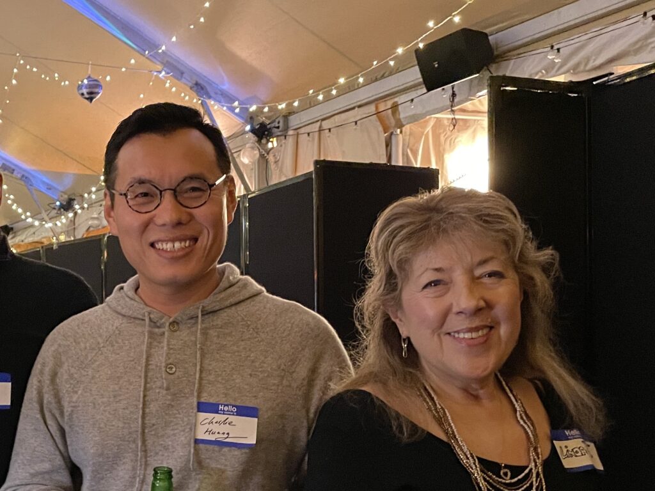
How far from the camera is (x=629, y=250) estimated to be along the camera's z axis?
6.04 ft

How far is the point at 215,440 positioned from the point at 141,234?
398 millimetres

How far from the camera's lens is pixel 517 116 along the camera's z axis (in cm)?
181

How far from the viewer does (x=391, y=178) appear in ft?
8.20

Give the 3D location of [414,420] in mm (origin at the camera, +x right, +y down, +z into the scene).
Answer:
(150, 302, 1187)

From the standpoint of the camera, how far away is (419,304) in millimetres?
1209

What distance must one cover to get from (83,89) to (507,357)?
3832 mm

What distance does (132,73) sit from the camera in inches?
194

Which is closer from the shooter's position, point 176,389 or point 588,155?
point 176,389

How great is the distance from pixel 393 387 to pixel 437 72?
2460 millimetres

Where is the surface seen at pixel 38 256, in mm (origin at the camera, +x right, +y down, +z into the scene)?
(-2146, 78, 5098)

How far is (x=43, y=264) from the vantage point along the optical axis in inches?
64.8

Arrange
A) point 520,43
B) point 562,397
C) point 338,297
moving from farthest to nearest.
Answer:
point 520,43
point 338,297
point 562,397

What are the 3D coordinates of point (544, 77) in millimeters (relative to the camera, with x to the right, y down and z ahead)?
(976, -757, 3100)

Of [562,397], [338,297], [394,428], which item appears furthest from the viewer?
[338,297]

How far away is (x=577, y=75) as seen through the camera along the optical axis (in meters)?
2.99

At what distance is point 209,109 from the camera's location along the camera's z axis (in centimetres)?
491

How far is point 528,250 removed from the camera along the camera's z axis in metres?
1.31

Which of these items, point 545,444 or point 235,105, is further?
point 235,105

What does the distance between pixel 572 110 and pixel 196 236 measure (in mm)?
1164

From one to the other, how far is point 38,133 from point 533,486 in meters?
6.17

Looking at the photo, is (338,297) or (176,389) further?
(338,297)

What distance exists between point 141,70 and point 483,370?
4218 mm
